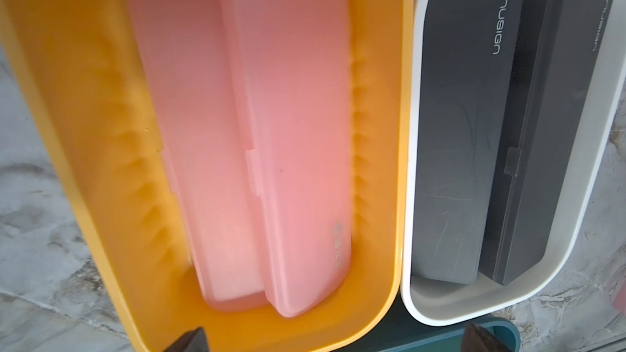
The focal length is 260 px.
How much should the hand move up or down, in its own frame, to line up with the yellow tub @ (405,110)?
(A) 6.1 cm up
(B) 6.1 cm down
A
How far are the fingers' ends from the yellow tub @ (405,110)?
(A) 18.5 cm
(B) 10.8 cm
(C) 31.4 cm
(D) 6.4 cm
B
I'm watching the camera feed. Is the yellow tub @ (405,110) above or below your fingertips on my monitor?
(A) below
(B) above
B
